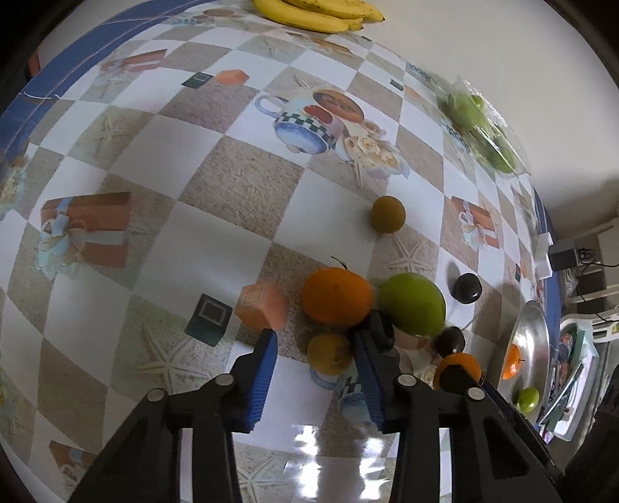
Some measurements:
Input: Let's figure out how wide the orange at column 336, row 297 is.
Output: 3.8 cm
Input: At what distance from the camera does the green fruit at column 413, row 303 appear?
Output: 12.1 cm
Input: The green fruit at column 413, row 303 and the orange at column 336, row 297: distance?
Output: 4.4 cm
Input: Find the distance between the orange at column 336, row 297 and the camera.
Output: 11.7 cm
